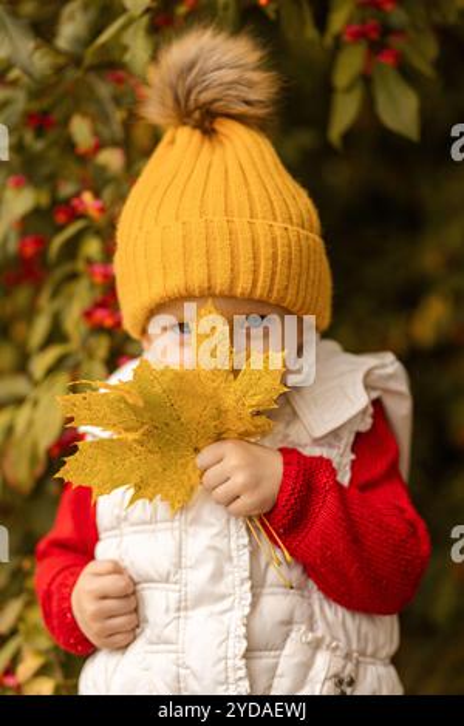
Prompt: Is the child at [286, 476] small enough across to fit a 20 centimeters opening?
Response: no

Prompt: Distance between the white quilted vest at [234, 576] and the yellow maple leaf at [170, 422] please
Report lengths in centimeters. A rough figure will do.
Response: approximately 15 centimeters

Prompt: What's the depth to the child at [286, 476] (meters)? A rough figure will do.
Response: approximately 1.24 meters

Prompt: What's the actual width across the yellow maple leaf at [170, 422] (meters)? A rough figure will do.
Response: approximately 0.20 meters

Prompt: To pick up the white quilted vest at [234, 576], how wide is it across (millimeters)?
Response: approximately 353 millimeters

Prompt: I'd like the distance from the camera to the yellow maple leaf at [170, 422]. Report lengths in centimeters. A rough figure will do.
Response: approximately 120 centimeters

